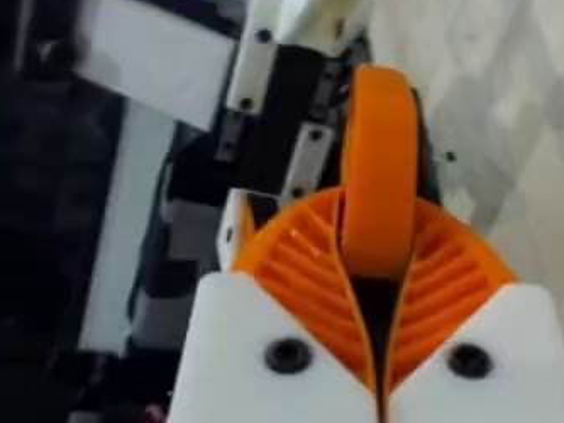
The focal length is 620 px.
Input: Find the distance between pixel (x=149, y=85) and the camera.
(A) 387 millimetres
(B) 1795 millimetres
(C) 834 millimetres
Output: A
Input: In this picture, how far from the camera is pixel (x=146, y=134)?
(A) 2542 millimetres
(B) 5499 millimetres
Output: A
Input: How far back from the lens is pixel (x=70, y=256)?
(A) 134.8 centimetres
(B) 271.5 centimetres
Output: B
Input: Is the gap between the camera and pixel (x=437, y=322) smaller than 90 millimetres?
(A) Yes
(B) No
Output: B
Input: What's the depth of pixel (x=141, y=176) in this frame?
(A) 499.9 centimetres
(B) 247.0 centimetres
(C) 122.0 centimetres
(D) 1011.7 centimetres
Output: B
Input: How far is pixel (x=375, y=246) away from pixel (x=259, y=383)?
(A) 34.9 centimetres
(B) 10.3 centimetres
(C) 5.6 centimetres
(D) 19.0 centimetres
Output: C
